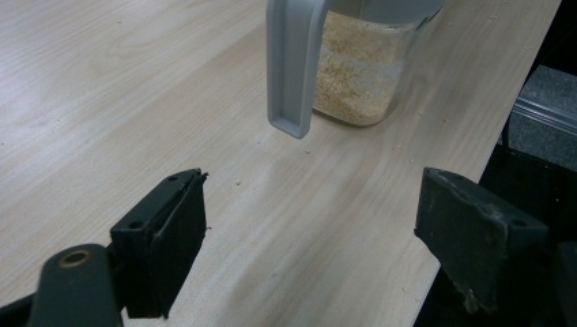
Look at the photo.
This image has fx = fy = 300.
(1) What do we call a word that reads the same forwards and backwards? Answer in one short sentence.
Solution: It is called a palindrome.
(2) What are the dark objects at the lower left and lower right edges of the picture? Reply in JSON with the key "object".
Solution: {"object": "gripper fingers"}
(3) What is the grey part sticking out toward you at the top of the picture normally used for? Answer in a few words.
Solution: Holding and lifting by hand
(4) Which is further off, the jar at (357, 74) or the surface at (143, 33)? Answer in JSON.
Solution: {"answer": "surface at (143, 33)"}
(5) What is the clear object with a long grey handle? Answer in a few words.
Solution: A clear container or jug
